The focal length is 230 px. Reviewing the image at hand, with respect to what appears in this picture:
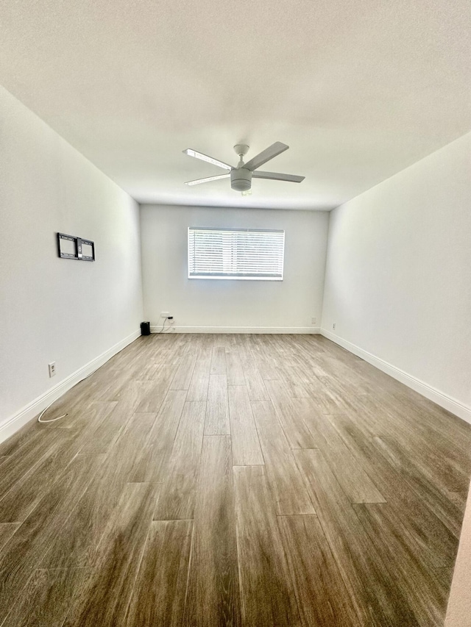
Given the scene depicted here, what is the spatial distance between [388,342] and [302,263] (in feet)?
7.66

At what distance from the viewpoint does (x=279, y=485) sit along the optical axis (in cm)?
133

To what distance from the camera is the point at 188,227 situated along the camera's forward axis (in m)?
4.46

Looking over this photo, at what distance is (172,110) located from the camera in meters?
1.80

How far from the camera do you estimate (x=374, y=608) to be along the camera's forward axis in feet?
2.73

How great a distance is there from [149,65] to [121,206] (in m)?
2.49

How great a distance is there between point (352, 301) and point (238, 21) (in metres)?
3.46

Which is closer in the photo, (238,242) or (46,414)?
(46,414)

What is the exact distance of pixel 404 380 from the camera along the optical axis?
105 inches

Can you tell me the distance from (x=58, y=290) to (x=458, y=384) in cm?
376

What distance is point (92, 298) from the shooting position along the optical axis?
9.32 ft

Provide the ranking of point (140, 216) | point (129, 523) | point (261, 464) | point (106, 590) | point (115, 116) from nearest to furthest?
1. point (106, 590)
2. point (129, 523)
3. point (261, 464)
4. point (115, 116)
5. point (140, 216)

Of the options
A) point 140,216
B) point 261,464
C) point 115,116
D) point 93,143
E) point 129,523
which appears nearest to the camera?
point 129,523

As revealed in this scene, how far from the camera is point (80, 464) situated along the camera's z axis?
145 centimetres

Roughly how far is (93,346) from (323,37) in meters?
3.33

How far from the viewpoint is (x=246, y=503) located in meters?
1.22

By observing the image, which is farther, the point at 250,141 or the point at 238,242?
the point at 238,242

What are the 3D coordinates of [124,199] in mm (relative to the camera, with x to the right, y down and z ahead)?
(-1756, -1808, 3709)

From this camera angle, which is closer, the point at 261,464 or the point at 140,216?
the point at 261,464

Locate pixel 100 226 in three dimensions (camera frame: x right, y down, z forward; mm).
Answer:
(-1733, -1124, 3002)

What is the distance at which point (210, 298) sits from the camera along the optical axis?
4672 millimetres

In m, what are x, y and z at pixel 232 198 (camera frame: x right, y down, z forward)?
(-0.04, -1.90, 3.87)

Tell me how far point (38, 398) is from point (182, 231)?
11.3 feet
